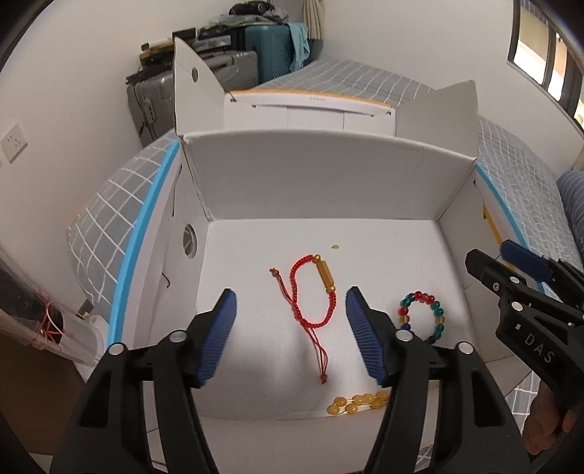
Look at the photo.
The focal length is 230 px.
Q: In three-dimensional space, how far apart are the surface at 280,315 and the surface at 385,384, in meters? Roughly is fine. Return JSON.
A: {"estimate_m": 0.16}
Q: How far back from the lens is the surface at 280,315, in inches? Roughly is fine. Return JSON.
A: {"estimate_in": 8}
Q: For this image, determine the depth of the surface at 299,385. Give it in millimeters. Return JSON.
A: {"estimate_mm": 171}
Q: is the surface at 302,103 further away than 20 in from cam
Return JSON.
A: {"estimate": false}
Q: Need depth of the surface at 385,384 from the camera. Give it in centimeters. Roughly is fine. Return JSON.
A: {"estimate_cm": 6}
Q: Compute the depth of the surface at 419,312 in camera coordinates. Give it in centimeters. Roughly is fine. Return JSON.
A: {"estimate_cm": 21}
